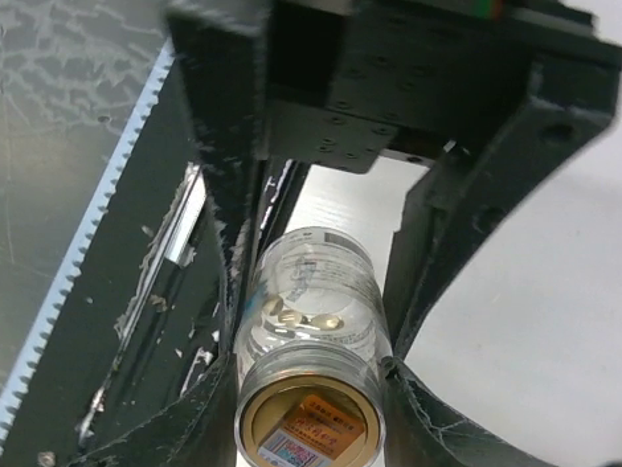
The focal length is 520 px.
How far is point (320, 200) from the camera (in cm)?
36.5
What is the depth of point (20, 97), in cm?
38.7
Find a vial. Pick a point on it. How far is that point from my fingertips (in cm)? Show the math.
Where the fingertips would meet: pixel (313, 367), depth ≈ 14.9 cm
Vial: pixel (312, 345), depth ≈ 13.5 cm
Forward = object depth − fingertip depth = 13.5 − 14.9 = -1.4 cm
Right of the fingertips ≈ 0.0 cm
Down from the fingertips ≈ -0.7 cm
Distance = √(forward² + right² + down²) = √((-1.4)² + 0.0² + (-0.7)²) = 1.6 cm
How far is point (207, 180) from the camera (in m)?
0.138
